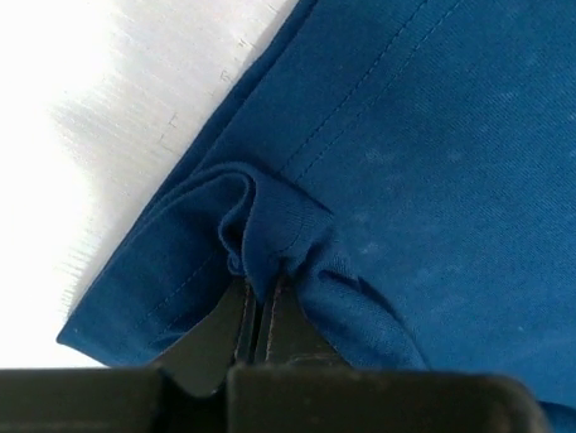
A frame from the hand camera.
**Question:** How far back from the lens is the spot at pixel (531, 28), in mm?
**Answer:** 106 mm

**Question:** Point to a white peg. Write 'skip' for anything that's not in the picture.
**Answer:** skip

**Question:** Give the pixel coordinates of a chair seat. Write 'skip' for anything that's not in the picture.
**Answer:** skip

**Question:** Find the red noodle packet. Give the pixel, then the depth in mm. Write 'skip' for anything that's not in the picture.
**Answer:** skip

